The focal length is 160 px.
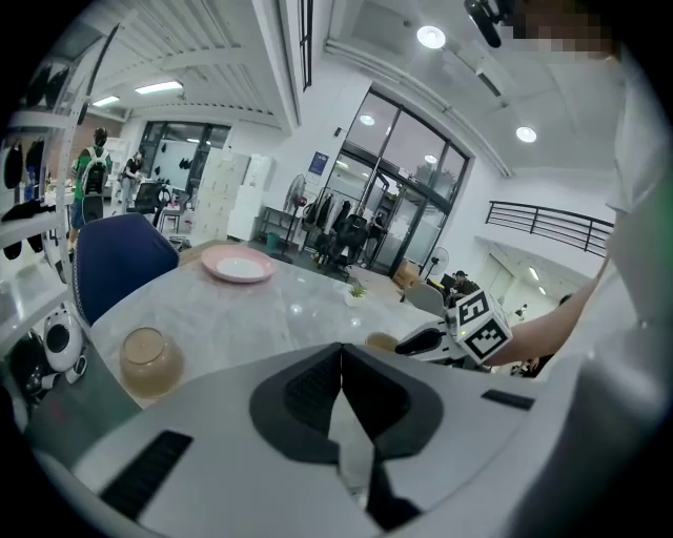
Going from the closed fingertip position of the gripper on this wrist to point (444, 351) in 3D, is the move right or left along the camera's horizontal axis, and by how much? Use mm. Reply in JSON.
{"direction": "right", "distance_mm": 162}

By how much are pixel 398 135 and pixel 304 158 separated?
247.9 centimetres

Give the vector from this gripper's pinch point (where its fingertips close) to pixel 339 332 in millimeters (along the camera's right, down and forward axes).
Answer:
(-10, 119, 298)

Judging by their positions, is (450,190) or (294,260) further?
(450,190)

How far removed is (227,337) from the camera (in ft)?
0.84

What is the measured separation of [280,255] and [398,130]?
13.624ft

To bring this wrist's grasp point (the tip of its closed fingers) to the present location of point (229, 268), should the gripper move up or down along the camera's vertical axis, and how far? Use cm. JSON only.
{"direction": "up", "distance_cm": 5.3}

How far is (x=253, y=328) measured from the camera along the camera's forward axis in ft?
1.01

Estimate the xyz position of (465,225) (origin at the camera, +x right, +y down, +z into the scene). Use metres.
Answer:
(3.696, -1.270, 3.894)

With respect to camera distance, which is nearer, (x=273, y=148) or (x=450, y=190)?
(x=273, y=148)

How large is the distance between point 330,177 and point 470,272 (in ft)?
17.13

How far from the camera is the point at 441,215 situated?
4.12 meters

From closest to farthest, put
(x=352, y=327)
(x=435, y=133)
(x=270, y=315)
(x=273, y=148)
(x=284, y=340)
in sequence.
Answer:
(x=284, y=340) → (x=270, y=315) → (x=352, y=327) → (x=273, y=148) → (x=435, y=133)

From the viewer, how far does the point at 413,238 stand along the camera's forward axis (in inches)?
165.67

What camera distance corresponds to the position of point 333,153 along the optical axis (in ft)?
9.64

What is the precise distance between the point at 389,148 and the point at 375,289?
343.0 cm

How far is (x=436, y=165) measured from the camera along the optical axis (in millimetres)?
3570

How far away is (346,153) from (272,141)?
164.2cm

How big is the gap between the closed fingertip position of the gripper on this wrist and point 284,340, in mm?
261

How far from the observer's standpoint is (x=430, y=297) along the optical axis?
140.7 cm

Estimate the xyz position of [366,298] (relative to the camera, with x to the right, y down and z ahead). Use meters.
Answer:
(0.114, 0.132, 0.669)

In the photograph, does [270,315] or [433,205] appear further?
[433,205]

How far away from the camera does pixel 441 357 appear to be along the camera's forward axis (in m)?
0.21

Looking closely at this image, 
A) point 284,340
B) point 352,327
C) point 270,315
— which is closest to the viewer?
point 284,340

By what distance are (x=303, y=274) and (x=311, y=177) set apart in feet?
10.13

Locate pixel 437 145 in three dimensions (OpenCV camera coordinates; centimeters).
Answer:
(274.5, -345.4, 336.6)

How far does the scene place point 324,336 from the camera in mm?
373
